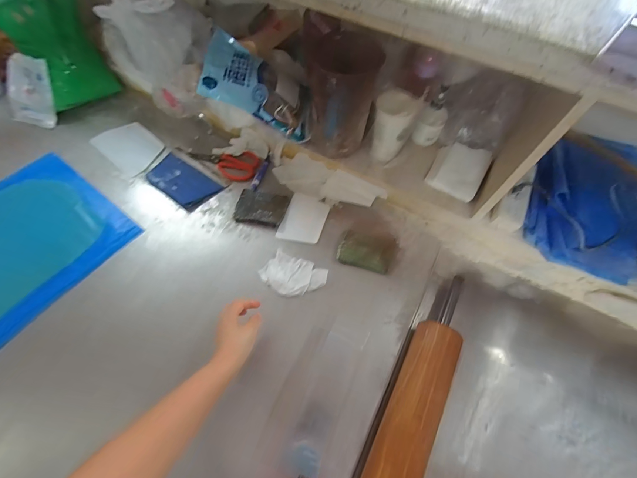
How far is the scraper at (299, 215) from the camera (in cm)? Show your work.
Opposite edges: (312, 196), (295, 241)
Actual size across the line of sight ≈ 11.2 cm
Size in the image = √((312 - 295)² + (241 - 196)²) = 48 px
Focal length ≈ 300 px
Distance from the camera = focal length · actual size / size in the image = 300 · 11.2 / 48 = 70.0 cm
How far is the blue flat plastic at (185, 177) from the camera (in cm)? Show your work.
Opposite edges: (158, 162), (208, 199)
Actual size across the line of sight ≈ 15.1 cm
Size in the image = √((208 - 158)² + (199 - 162)²) = 62 px
Distance from the camera = focal length · actual size / size in the image = 300 · 15.1 / 62 = 73.1 cm
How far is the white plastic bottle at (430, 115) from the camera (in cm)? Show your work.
Opposite edges: (447, 85), (420, 145)
Actual size across the line of sight ≈ 14.9 cm
Size in the image = √((447 - 420)² + (145 - 85)²) = 66 px
Distance from the camera = focal length · actual size / size in the image = 300 · 14.9 / 66 = 67.7 cm
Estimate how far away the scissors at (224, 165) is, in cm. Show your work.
Opposite edges: (187, 155), (261, 159)
Actual size across the line of sight ≈ 19.2 cm
Size in the image = √((261 - 187)² + (159 - 155)²) = 74 px
Distance from the camera = focal length · actual size / size in the image = 300 · 19.2 / 74 = 77.8 cm
